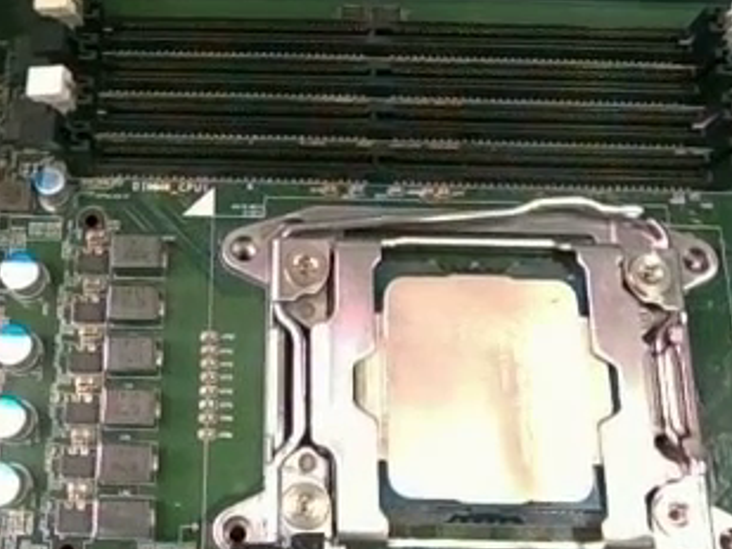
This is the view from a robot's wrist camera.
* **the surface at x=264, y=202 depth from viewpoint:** 19.7 centimetres.
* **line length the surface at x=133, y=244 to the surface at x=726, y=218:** 12.5 centimetres.
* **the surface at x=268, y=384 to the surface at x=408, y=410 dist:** 2.7 centimetres.
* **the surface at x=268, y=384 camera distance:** 18.4 centimetres.
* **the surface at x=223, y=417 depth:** 18.4 centimetres.
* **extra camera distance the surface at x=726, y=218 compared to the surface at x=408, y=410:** 2.9 centimetres.
